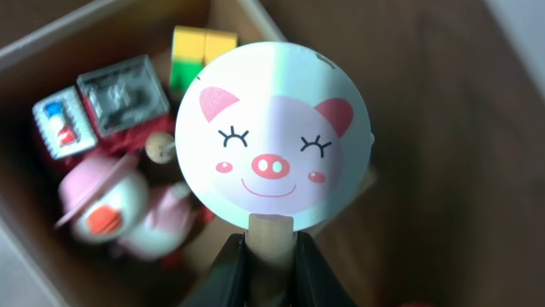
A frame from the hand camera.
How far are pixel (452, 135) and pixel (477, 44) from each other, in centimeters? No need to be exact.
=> ~12 centimeters
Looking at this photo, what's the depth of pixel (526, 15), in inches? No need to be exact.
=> ~14 inches
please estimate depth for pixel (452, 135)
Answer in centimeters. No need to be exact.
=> ~34 centimeters
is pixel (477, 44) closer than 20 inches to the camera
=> yes
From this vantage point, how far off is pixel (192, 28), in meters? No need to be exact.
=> ~0.26 meters
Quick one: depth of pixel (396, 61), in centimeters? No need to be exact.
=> ~33 centimeters
